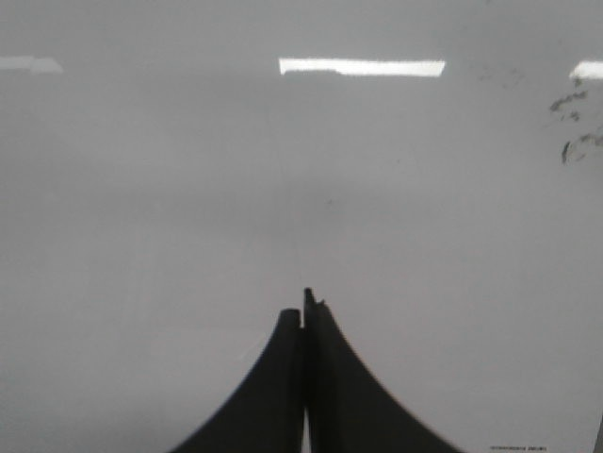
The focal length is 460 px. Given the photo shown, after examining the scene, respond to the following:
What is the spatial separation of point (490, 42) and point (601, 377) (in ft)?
0.885

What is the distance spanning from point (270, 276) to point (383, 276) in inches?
3.36

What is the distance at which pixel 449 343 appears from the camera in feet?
1.186

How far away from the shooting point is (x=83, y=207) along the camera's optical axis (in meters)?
0.343

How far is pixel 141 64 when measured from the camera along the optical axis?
0.315 m

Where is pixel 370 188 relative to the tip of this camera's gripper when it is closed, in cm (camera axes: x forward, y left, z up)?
(21.4, -4.9, 5.2)

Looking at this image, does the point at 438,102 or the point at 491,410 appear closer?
the point at 438,102

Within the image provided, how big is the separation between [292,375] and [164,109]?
27.5 cm

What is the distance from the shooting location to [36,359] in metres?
0.379

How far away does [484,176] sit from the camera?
1.066ft

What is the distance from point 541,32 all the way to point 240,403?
12.39 inches

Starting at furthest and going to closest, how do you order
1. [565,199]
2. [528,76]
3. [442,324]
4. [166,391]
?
[166,391] > [442,324] > [565,199] > [528,76]

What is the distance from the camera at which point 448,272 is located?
346mm

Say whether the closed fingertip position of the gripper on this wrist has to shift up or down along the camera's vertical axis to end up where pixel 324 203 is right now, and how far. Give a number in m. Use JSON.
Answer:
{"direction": "up", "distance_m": 0.041}

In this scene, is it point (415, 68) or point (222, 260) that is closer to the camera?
point (415, 68)

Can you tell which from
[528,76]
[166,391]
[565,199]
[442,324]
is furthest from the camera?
[166,391]

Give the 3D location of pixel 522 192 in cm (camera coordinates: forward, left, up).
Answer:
(32.7, -15.7, 1.7)

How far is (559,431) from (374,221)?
0.236 m

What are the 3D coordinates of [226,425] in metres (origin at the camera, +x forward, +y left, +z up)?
(0.068, 0.010, -0.030)

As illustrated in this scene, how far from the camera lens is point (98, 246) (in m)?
0.350

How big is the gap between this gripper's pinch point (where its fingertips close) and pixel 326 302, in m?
0.243

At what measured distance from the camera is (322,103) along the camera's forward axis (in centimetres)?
31.6

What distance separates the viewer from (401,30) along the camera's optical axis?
0.991ft

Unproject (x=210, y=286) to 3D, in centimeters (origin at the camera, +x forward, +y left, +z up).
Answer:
(35.6, 6.8, -5.4)

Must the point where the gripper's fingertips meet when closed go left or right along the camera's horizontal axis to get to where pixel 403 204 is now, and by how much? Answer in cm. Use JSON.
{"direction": "right", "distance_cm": 7.2}

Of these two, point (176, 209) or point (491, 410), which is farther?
point (491, 410)

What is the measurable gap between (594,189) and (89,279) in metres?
0.373
